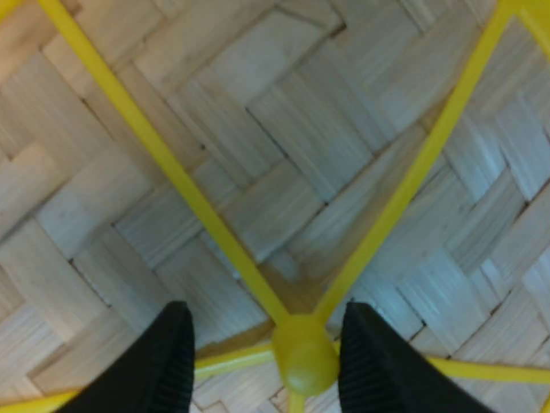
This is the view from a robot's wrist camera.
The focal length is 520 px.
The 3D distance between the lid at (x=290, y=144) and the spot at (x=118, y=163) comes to 42 mm.
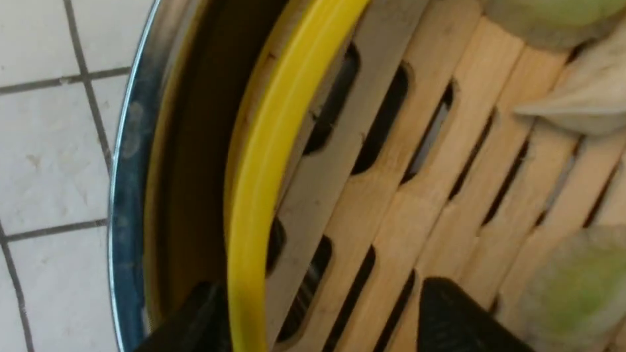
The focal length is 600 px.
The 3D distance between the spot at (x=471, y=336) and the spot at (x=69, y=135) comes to 142 mm.
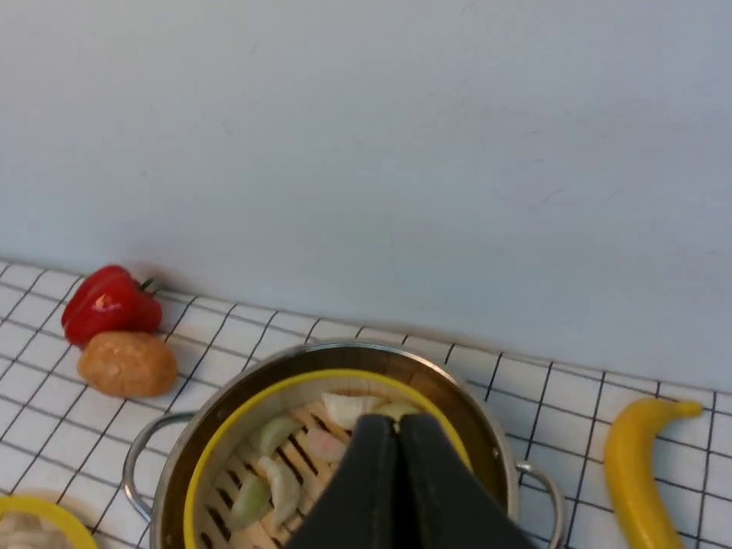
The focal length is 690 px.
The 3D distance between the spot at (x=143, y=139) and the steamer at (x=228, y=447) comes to 265 mm.
